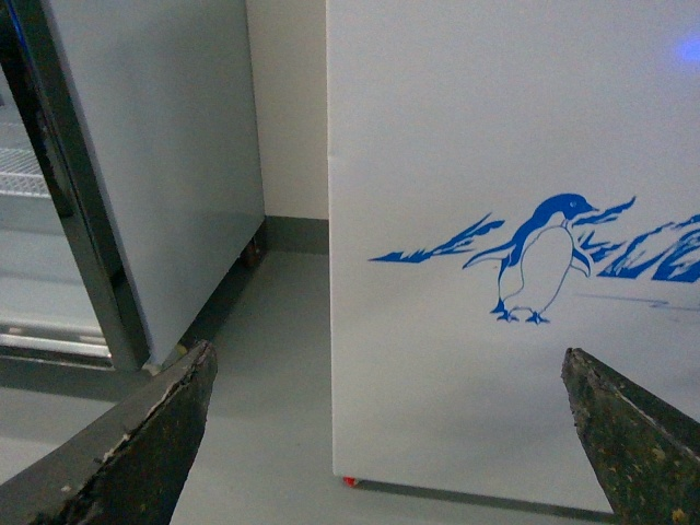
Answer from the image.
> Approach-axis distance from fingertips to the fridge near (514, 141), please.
21.6 centimetres.
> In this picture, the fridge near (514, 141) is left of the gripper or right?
Right.
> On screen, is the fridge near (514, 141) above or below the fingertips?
Above.
